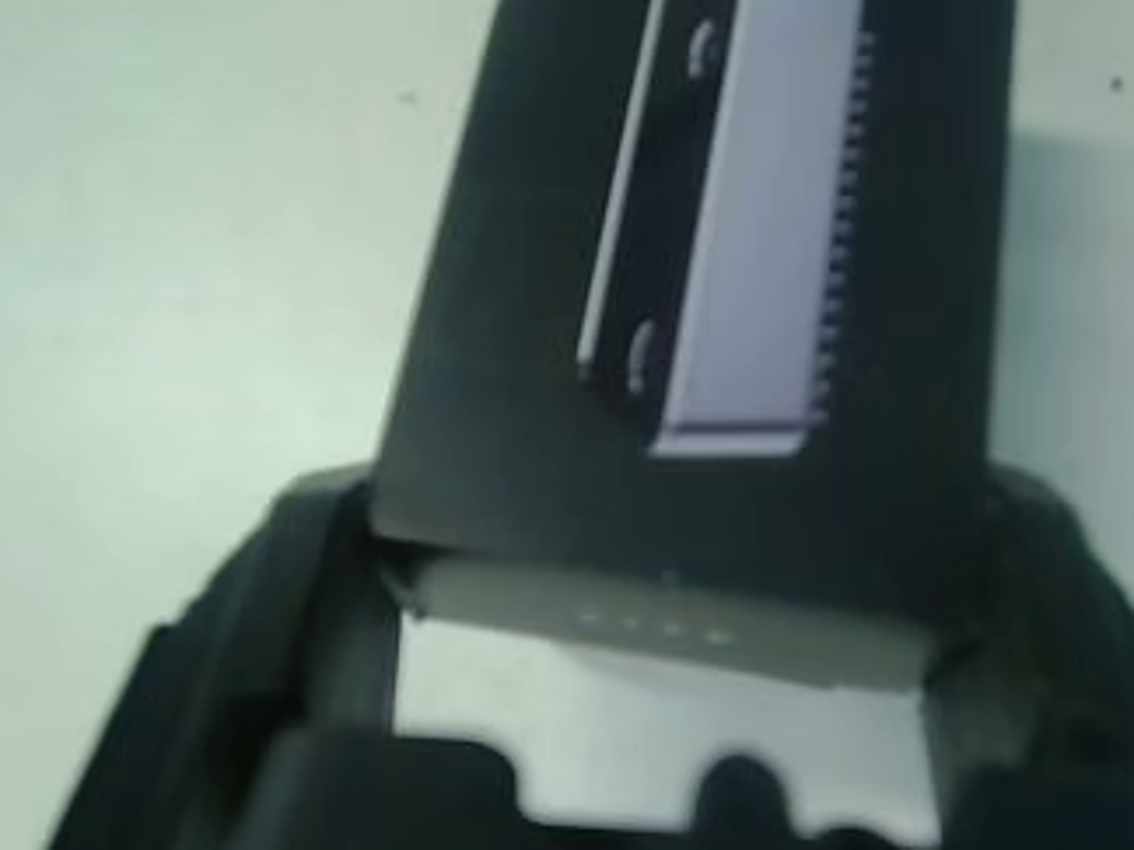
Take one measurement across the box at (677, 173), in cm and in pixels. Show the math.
Actual size ≈ 5.4 cm
Edge pixels: (463, 144), (997, 218)
Apparent size = sqrt((997 - 463)^2 + (218 - 144)^2) = 539 px
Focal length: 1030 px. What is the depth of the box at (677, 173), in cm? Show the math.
Depth = focal length * actual size / apparent size = 1030 * 5.4 / 539 = 10.3 cm
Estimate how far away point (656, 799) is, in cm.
17.6
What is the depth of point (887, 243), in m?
0.100
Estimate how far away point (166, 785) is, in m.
0.071
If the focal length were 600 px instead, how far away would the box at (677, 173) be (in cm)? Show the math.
Depth = focal length * actual size / apparent size = 600 * 5.4 / 539 = 6.0 cm
